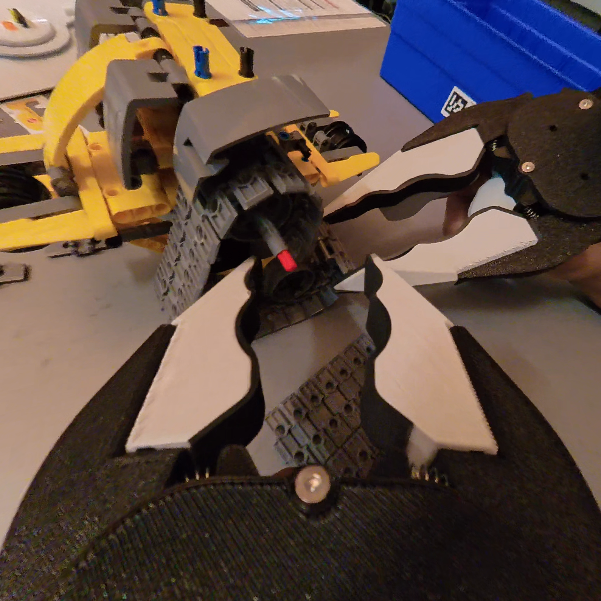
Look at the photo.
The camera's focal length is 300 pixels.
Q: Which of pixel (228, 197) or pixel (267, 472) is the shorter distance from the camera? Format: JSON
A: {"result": "pixel (228, 197)"}
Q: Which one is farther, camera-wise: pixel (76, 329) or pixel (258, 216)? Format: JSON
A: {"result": "pixel (76, 329)"}
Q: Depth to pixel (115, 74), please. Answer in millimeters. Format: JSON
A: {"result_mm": 99}
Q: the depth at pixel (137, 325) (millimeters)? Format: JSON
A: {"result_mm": 184}
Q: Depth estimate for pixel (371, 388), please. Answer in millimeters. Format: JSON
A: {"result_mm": 74}
